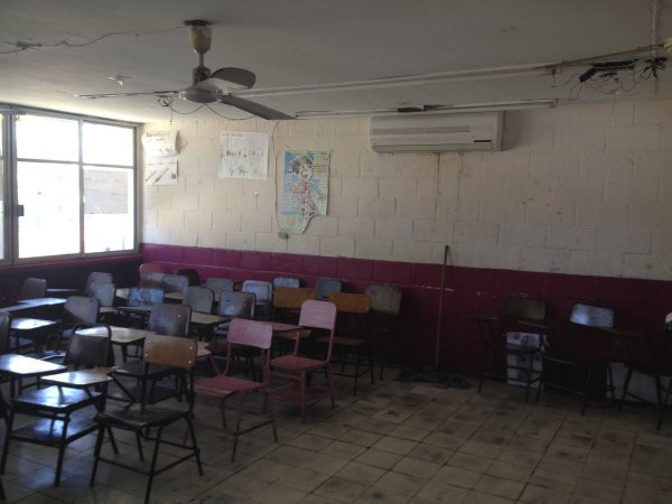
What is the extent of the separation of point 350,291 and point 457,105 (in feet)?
8.15

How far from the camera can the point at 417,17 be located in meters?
3.47

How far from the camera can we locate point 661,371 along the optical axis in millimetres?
5078

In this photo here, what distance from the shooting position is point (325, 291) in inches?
277

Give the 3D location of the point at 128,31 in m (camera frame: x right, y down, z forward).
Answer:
(-1.38, -1.46, 3.94)

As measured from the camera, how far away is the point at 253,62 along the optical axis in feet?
15.3

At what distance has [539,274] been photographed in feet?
20.3

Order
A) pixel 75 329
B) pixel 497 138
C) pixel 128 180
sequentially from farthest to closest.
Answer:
pixel 128 180, pixel 497 138, pixel 75 329

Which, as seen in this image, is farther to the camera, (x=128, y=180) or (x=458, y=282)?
(x=128, y=180)

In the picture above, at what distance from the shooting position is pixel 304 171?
741 centimetres

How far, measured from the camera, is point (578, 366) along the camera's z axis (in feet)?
19.2

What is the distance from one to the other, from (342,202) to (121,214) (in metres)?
3.43

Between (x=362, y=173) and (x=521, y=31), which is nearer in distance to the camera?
(x=521, y=31)

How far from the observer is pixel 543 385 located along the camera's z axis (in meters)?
6.07

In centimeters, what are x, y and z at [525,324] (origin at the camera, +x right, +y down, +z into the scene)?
(185, 70, 579)

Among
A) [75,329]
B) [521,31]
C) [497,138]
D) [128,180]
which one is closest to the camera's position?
[521,31]

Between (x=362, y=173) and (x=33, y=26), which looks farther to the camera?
(x=362, y=173)

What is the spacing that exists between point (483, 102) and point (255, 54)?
2.53m

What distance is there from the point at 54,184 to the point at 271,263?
2.94m

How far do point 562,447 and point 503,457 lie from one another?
572 mm

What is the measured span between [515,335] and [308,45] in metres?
3.69

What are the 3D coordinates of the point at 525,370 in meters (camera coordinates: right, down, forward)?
(1.88, 1.17, 5.89)

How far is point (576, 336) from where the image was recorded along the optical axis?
602cm
